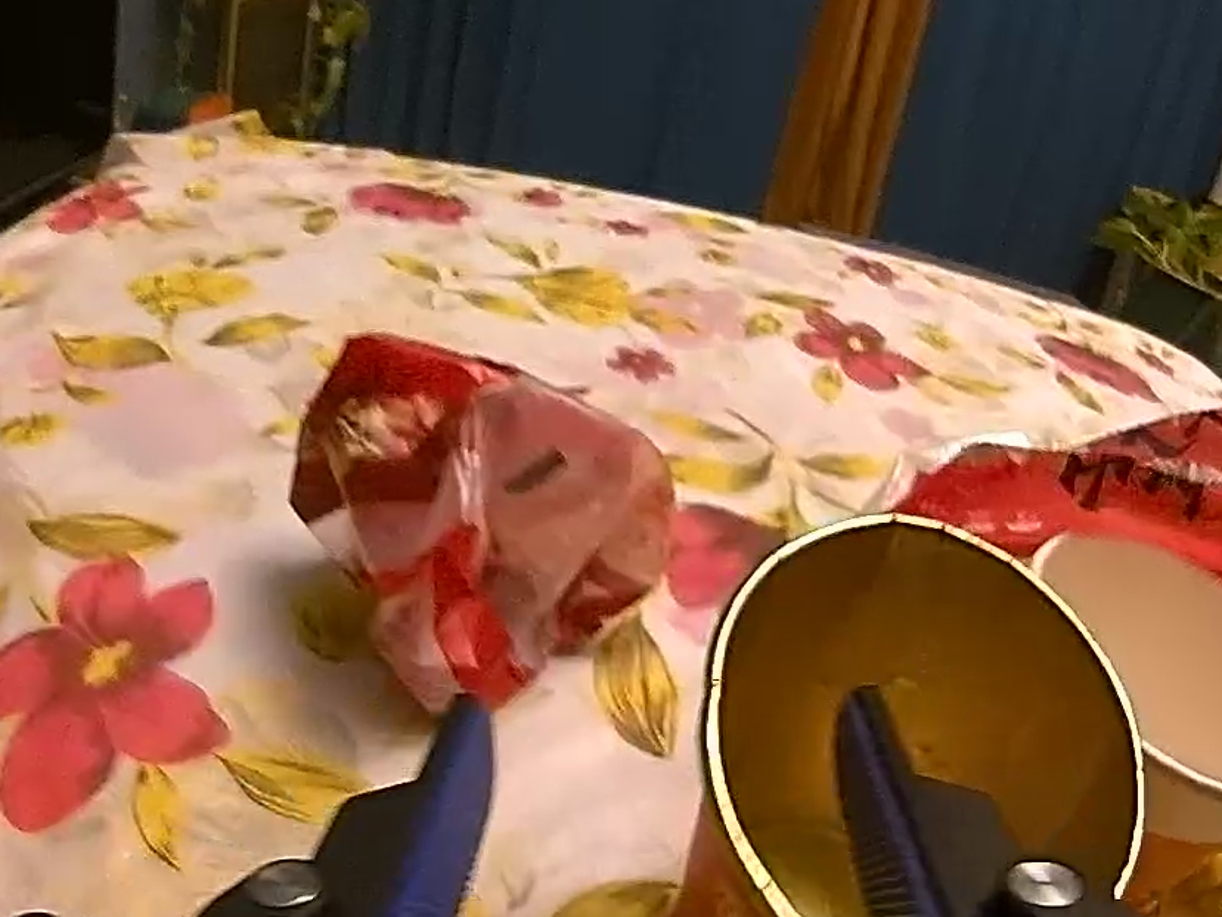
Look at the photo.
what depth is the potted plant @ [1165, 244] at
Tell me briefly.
The depth is 119.2 centimeters.
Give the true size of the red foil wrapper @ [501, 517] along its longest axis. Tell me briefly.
9.4 centimeters end to end.
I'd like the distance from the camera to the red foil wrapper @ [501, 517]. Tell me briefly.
Its depth is about 18.8 centimeters.
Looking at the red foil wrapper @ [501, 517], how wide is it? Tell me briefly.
I'd say 6.5 centimeters.
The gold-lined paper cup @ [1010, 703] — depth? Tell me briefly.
Roughly 13.5 centimeters.
